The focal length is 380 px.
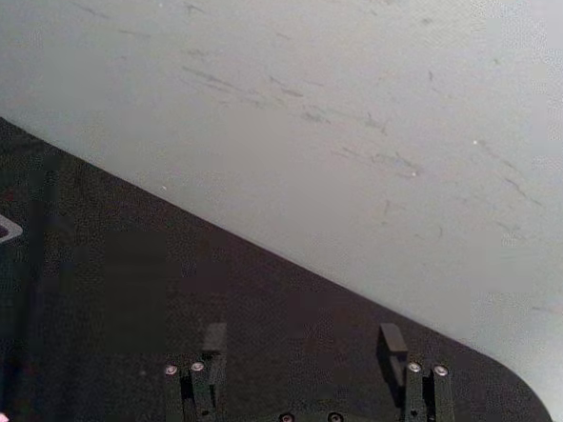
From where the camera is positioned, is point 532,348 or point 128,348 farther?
point 532,348

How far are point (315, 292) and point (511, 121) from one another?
0.252 m

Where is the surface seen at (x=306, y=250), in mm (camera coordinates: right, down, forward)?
(29, 46, 445)

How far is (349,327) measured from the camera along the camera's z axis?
37.9 cm

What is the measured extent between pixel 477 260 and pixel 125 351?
34.6cm

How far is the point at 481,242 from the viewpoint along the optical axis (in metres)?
0.384

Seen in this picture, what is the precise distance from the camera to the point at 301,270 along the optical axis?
17.11 inches

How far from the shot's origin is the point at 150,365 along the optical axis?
0.272 m

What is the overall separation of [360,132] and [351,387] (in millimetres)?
240

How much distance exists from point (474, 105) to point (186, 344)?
32.9cm

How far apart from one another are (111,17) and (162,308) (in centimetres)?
32.4

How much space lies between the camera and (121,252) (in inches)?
13.98

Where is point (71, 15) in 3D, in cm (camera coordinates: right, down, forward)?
(-23.8, -22.2, 42.8)

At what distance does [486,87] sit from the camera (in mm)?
336

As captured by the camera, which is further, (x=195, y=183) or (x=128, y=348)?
(x=195, y=183)

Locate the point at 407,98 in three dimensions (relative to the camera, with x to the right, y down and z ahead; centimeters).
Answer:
(12.0, -10.8, 35.8)

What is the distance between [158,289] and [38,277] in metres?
0.093

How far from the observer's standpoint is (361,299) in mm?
425

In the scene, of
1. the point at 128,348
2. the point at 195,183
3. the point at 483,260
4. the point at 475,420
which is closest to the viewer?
the point at 128,348

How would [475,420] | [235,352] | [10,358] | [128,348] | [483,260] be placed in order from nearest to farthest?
1. [10,358]
2. [128,348]
3. [235,352]
4. [475,420]
5. [483,260]

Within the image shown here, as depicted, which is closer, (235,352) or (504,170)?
(235,352)

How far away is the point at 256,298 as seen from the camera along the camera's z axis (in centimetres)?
36.7

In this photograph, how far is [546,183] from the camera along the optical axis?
1.141ft
